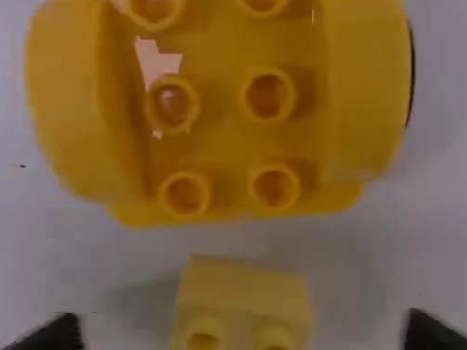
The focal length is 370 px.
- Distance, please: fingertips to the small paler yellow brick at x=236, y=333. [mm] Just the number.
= 13
